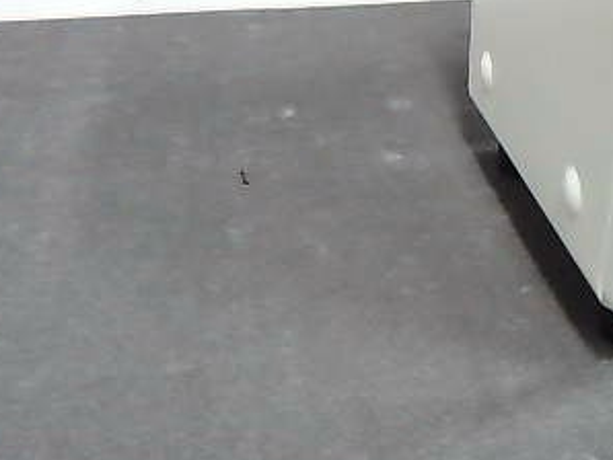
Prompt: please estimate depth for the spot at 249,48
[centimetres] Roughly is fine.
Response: ~64 cm

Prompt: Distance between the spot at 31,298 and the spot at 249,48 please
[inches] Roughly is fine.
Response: ~12 in

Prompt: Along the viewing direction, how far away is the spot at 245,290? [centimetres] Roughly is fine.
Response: ~39 cm

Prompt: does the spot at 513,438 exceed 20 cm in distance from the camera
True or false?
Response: true

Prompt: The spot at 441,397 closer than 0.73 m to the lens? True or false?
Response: true

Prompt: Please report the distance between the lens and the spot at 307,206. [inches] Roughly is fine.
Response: ~18 in

